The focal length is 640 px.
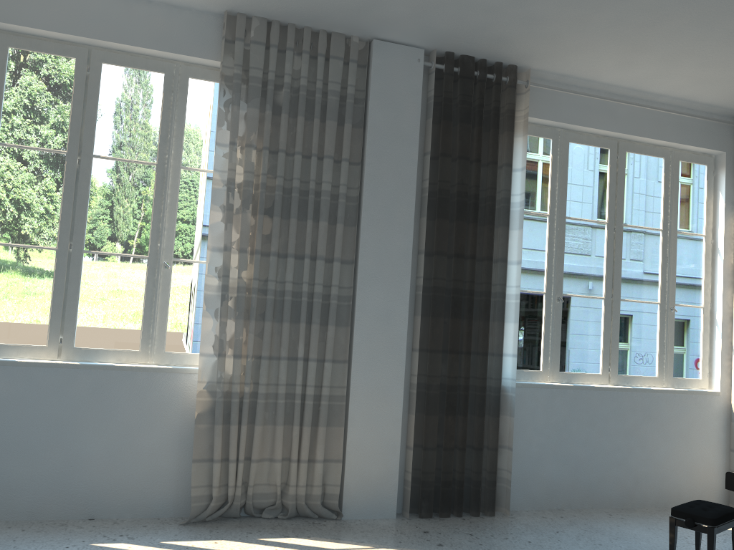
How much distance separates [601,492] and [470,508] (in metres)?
1.14

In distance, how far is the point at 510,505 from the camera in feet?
15.1

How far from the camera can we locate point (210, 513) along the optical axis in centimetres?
385

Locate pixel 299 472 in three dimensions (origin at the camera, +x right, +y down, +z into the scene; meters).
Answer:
(-0.43, 1.20, 4.04)

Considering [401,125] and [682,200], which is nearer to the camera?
[401,125]

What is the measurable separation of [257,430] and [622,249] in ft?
10.5

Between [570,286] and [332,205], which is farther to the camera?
[570,286]

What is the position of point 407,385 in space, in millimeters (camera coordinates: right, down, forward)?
(281, 713, 4414)

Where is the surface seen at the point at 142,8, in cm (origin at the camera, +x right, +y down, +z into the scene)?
(-142, -174, 403)

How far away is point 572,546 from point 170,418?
8.50 feet

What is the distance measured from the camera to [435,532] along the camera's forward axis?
3.98m

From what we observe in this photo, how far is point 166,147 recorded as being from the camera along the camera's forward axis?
4.12m

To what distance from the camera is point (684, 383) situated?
521 cm

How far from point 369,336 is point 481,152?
154 centimetres

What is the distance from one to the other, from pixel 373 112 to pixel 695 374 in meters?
3.42

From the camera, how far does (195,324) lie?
4125mm

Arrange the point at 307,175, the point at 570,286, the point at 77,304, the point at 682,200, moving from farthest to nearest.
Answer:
the point at 682,200
the point at 570,286
the point at 307,175
the point at 77,304

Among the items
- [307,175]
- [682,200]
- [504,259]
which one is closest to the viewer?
[307,175]

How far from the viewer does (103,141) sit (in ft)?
13.2

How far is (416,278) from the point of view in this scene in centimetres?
440

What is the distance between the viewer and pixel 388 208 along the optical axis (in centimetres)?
431

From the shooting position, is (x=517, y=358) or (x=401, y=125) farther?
(x=517, y=358)

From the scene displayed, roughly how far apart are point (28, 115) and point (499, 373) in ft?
11.4
